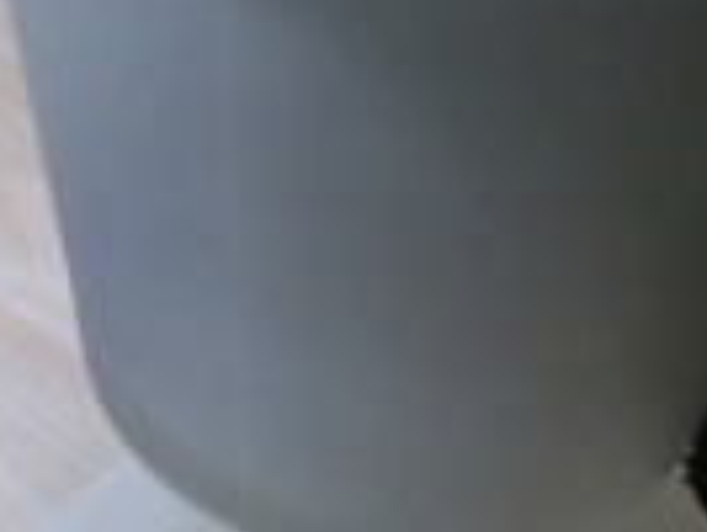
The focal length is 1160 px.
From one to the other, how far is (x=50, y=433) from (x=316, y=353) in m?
0.14

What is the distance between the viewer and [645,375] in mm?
73

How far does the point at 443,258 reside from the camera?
6.2 cm

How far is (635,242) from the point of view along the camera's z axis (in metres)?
0.06

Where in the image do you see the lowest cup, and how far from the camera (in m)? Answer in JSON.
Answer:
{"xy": [422, 77], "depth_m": 0.054}

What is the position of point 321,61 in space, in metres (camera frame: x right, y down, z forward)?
(-0.002, -0.010, 0.054)

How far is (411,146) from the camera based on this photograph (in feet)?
0.18

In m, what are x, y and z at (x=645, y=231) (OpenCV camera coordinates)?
(0.015, -0.002, 0.062)

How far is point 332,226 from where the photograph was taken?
61 millimetres

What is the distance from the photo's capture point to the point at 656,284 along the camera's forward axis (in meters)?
0.07

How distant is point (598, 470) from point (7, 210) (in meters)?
0.19

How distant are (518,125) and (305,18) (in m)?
0.01

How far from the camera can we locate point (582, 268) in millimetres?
63

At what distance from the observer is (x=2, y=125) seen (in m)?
0.26
